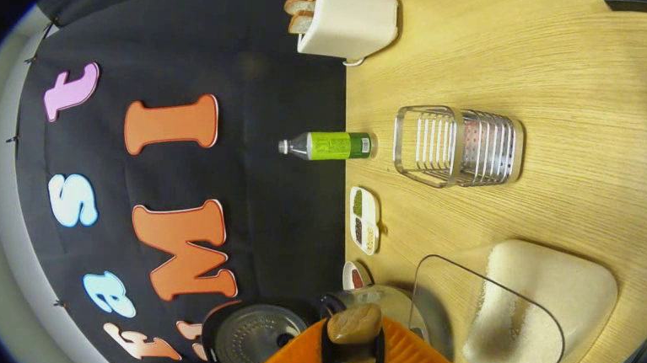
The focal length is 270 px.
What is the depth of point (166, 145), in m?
0.596
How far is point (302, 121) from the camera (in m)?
0.709
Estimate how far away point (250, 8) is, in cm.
54.5
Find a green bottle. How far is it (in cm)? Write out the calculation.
Pixel: (315, 146)
Endpoints: (278, 146), (373, 146)
Apparent size = 373 - 278 = 95 px
Physical size ≈ 18.2 cm
Depth = focal length × physical size / apparent size = 270 × 18.2 / 95 = 51.7 cm
